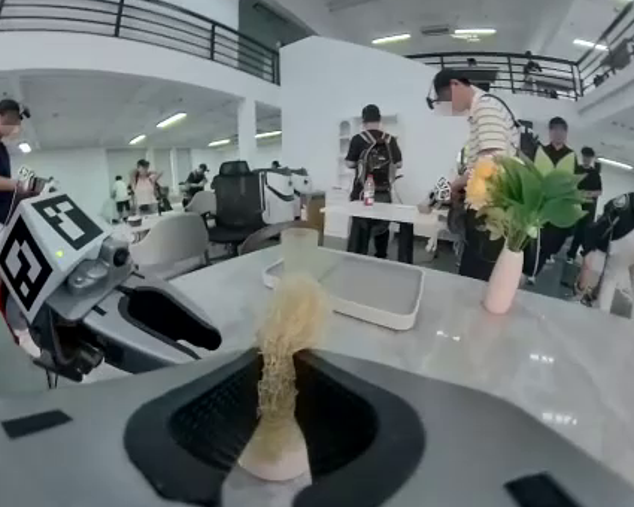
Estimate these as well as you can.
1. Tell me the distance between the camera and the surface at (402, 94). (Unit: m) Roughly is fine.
2.8
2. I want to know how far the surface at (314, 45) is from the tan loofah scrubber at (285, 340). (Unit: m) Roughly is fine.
4.8
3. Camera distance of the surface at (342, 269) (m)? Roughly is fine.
0.6
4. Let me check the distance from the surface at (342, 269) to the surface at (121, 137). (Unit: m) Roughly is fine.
5.2
